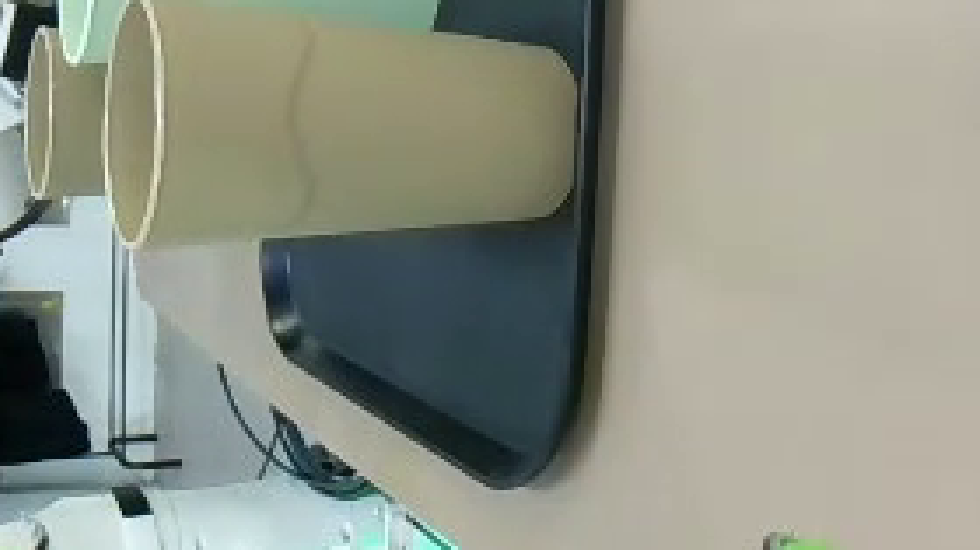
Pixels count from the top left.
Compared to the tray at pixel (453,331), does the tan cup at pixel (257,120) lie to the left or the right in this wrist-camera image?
left
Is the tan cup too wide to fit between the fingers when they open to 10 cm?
no
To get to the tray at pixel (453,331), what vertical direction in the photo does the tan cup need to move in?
down
